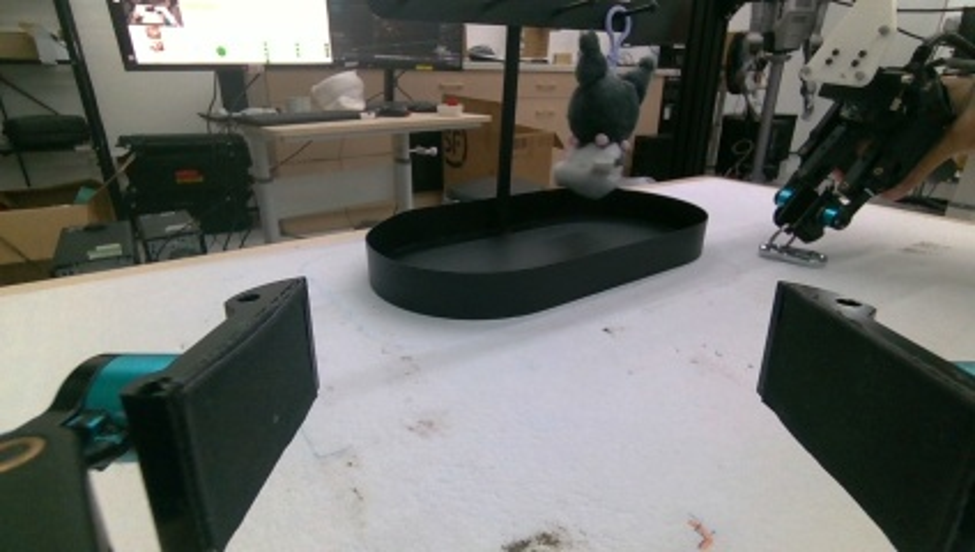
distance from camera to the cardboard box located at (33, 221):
71 inches
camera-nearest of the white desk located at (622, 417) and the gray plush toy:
the white desk
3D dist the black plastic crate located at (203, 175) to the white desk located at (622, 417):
95 inches
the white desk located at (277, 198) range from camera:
71 inches
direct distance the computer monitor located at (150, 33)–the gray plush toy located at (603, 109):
57 inches
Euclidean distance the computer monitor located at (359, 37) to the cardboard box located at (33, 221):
54 inches
